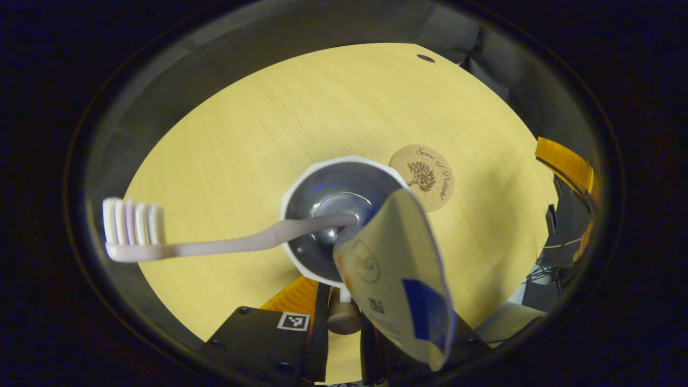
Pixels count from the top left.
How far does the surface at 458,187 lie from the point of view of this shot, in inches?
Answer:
Close to 8.4 inches.
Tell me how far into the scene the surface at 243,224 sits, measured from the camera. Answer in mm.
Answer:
Estimated at 196 millimetres.
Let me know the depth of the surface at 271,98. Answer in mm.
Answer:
Roughly 223 millimetres from the viewpoint.
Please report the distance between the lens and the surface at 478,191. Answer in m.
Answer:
Around 0.213 metres.
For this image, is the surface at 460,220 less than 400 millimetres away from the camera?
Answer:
Yes
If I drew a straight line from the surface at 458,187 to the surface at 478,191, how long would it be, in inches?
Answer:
approx 1.9 inches
